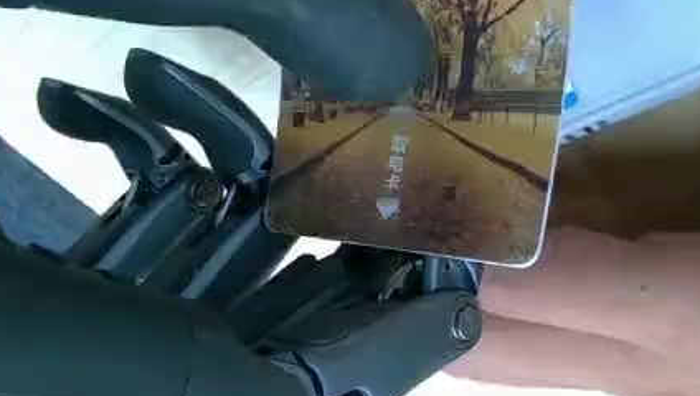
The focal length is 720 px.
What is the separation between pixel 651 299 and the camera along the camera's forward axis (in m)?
0.145

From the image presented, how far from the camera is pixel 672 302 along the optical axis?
0.473 ft

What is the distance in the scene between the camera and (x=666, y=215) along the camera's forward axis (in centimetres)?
19.9

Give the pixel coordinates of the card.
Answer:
[426,5]

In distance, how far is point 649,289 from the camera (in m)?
0.145

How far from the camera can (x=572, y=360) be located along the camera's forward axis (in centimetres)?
16.0

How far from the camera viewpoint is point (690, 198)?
0.194 m

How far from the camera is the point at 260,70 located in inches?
7.88

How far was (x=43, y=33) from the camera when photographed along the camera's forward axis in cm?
21.2
